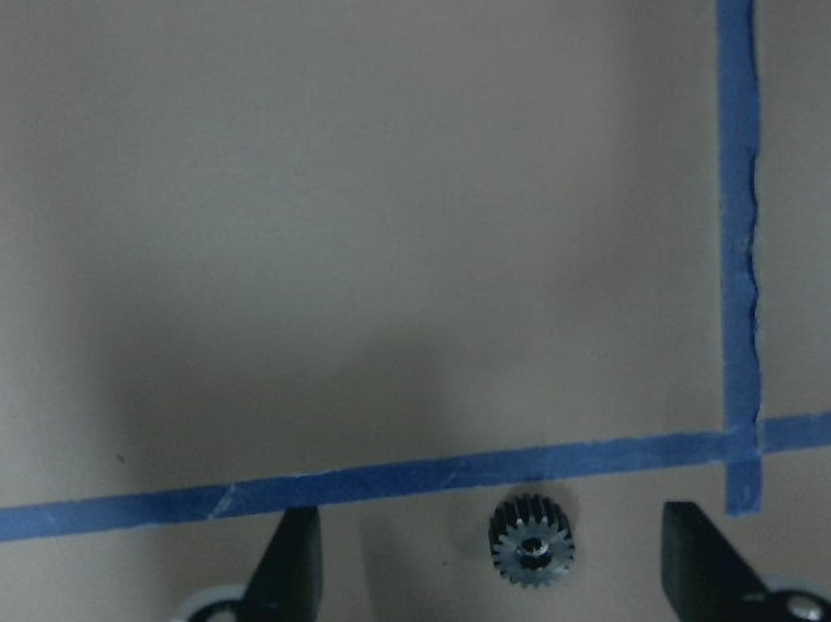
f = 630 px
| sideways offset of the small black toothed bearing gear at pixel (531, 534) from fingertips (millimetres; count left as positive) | -11 |
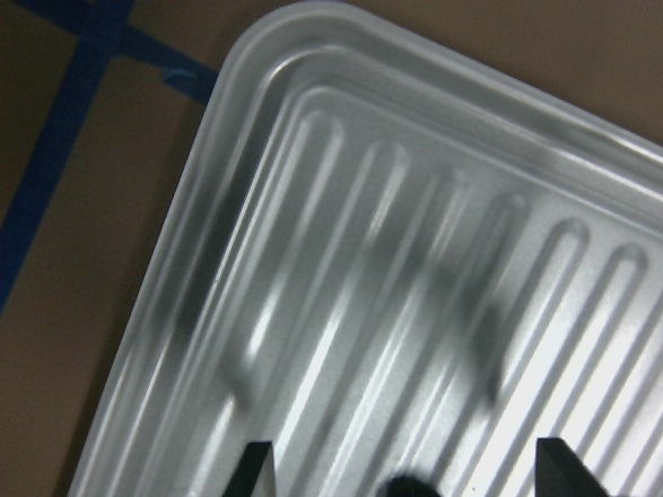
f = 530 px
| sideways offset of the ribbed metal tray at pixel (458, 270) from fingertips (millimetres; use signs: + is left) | -17 |
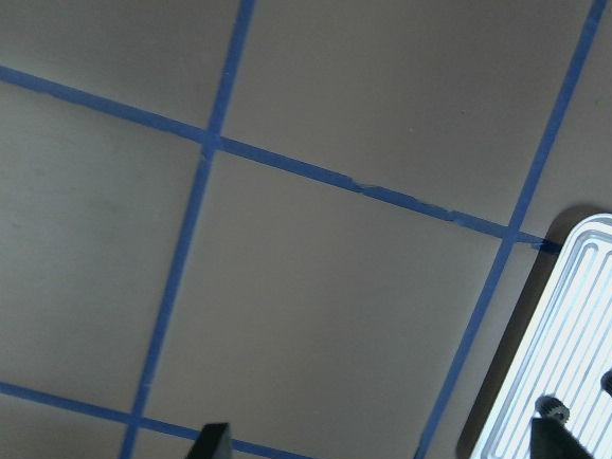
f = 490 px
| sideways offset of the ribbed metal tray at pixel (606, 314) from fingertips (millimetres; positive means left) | -209 |
